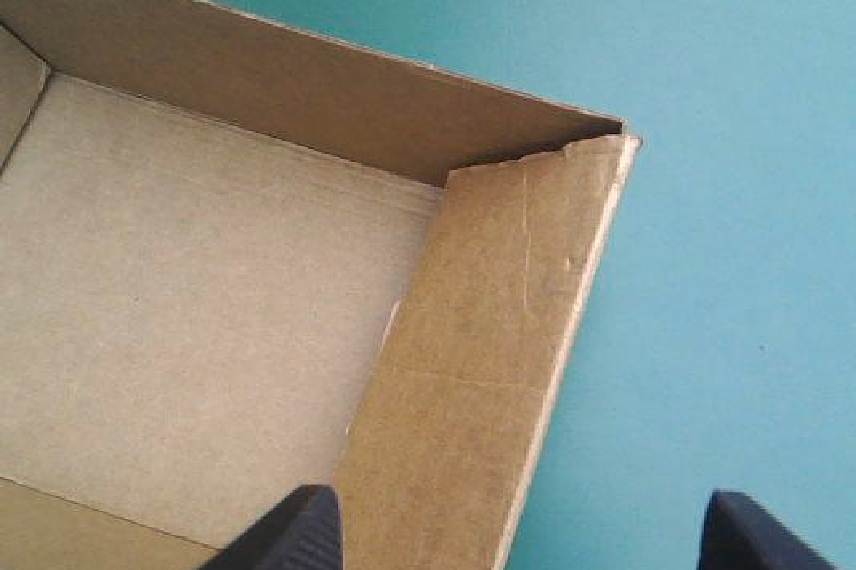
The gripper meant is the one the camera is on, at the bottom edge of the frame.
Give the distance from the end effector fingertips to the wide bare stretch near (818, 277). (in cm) The wide bare stretch near (818, 277) is 27.3 centimetres away.
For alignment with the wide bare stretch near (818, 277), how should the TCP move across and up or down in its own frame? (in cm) To center the wide bare stretch near (818, 277) on the tool axis, the gripper moves 13.4 centimetres right and 2.7 centimetres down.
